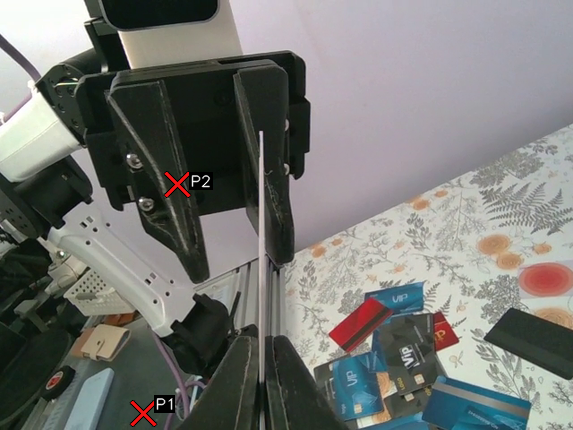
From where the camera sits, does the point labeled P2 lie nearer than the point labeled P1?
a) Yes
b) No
a
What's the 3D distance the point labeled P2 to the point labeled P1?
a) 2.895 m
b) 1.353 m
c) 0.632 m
c
